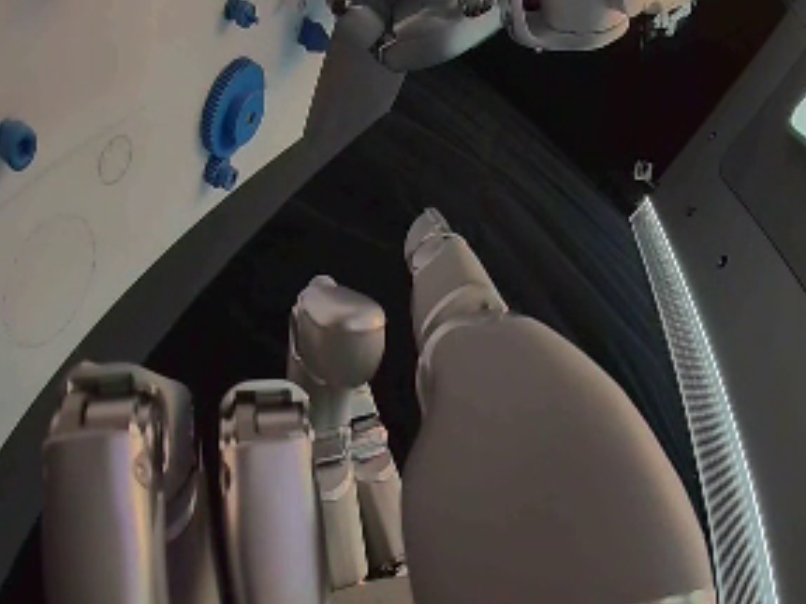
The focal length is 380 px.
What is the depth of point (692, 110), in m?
2.15
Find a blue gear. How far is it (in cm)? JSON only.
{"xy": [234, 108], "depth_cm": 21.3}
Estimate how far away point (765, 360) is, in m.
1.23
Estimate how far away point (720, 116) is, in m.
2.04
